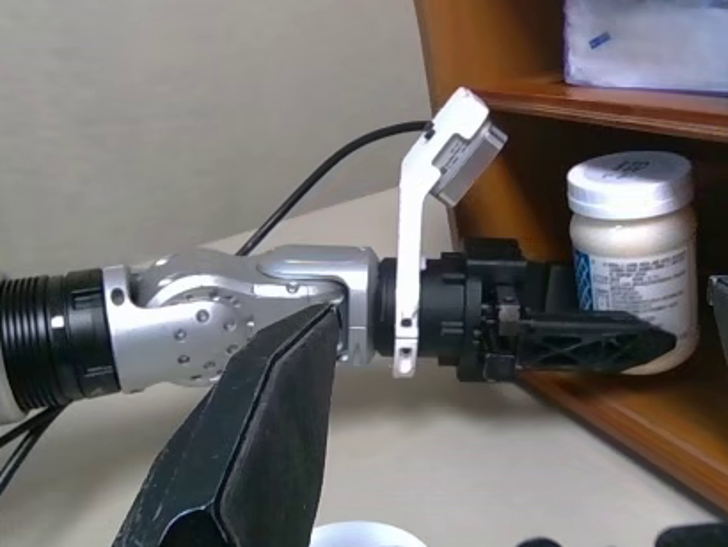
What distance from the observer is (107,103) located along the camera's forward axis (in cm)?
97.4

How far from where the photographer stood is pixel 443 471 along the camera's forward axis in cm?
31.8

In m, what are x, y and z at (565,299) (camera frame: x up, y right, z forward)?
(-0.012, 0.091, 0.308)

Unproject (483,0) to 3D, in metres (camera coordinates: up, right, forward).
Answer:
(0.140, 0.062, 0.350)

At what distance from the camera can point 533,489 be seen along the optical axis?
0.297m

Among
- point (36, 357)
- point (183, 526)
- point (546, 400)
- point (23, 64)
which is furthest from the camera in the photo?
point (23, 64)

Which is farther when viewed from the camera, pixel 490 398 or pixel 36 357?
pixel 490 398

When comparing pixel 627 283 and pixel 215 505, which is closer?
pixel 215 505

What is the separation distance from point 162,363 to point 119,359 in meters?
0.016

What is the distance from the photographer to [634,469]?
0.299 m

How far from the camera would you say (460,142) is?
296 mm

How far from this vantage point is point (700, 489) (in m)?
0.261

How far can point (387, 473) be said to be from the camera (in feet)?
1.057

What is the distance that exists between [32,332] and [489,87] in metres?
0.232

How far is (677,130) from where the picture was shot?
250mm

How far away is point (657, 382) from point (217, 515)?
0.301 m

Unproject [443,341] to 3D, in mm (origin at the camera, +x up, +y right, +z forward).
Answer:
(-28, 33, 289)

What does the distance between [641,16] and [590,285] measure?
115 millimetres

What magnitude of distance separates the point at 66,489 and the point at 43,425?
54 mm

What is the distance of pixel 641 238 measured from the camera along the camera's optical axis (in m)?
0.273

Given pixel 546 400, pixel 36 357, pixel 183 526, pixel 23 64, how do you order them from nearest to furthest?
1. pixel 183 526
2. pixel 36 357
3. pixel 546 400
4. pixel 23 64
